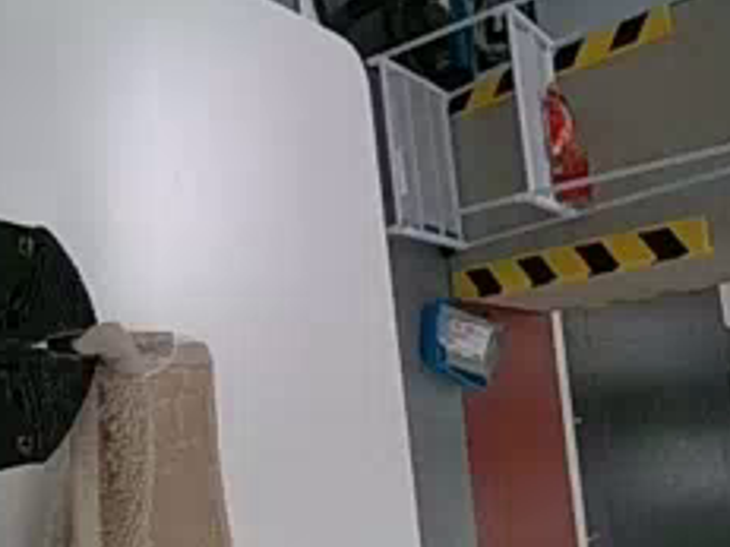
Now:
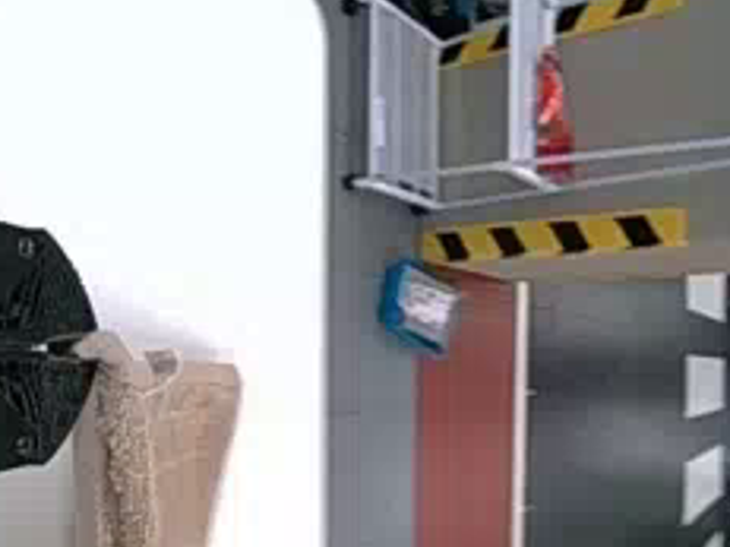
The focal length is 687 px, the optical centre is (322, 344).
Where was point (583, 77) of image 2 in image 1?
[587, 108]
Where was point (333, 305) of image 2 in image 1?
hidden
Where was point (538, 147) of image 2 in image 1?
[555, 175]
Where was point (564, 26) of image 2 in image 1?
[563, 65]
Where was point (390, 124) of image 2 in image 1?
[410, 174]
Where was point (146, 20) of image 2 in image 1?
[229, 73]
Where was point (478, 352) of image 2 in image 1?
[522, 384]
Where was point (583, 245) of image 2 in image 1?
[611, 264]
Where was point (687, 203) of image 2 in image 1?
[707, 211]
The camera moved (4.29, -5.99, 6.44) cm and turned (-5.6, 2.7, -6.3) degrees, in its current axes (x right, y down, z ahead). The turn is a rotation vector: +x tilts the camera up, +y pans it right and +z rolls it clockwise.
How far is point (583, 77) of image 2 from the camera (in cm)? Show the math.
Same point in image 1: (587, 108)
Lens distortion: small
Corrected for the turn = (587, 108) rotated by (5.6, -2.7, 6.3) degrees = (588, 65)
Disparity in y = 65 - 77 = -12 px
Pixels from centre = 65 - 344 = -279 px
Depth = (focal length · move down - pixels from centre · move ahead) / disparity = (687 · (-5.99) - (-279) · 6.44) / (-12) = (-4115.13 - (-1796.76)) / (-12) = -2318.37 / (-12) = 193.2 cm
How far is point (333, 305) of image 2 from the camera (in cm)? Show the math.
Same point in image 1: hidden, so can't triangulate
Estimated depth ≈ 192.0 cm
